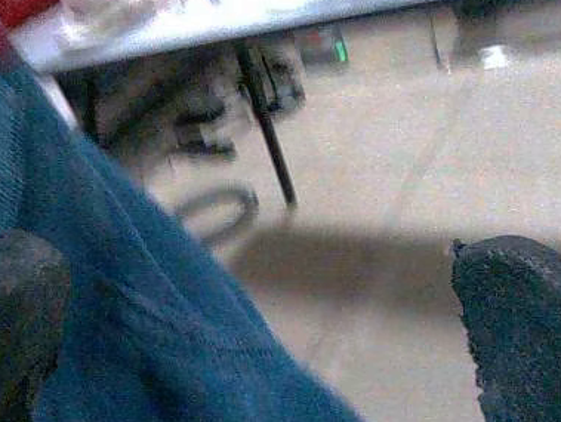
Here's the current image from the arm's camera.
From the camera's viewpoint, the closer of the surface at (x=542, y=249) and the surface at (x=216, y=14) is the surface at (x=542, y=249).
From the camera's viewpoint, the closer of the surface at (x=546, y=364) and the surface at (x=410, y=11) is the surface at (x=546, y=364).
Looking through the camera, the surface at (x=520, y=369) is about eight centimetres away.
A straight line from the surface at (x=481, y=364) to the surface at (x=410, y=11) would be thirty-eight centimetres long.
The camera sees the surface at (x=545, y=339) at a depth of eight centimetres.
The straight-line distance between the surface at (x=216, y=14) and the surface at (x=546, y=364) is fifty-five centimetres.
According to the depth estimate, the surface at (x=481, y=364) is nine centimetres from the camera.
